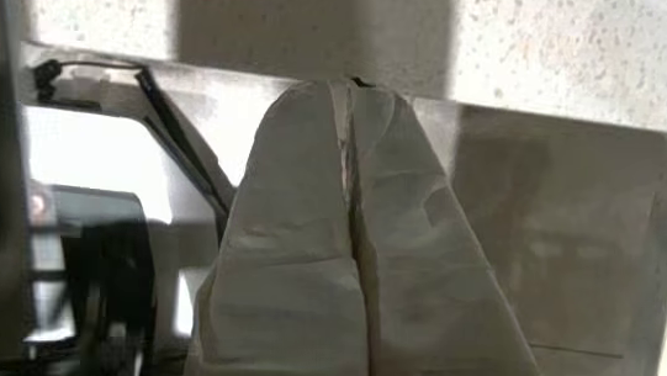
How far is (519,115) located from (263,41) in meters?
0.122

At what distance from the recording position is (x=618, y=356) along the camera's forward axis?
394 millimetres

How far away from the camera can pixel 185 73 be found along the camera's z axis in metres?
0.359

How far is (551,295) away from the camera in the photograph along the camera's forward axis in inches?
15.22

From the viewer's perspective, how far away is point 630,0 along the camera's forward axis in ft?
1.184

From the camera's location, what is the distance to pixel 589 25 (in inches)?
14.24

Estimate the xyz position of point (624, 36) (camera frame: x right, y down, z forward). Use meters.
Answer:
(0.129, -0.068, 0.363)

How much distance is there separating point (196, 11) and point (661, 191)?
230 millimetres

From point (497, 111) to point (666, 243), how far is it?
0.333ft

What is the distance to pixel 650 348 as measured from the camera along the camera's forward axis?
394 mm

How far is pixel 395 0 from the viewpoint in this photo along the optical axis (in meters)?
0.358

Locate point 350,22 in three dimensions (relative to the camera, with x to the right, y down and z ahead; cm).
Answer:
(0.7, -7.5, 35.9)

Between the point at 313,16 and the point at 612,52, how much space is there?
13.5cm

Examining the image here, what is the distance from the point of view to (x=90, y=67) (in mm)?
358

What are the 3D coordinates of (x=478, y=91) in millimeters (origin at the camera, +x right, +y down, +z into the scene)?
(65, -44, 364)

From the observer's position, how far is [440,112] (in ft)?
1.208
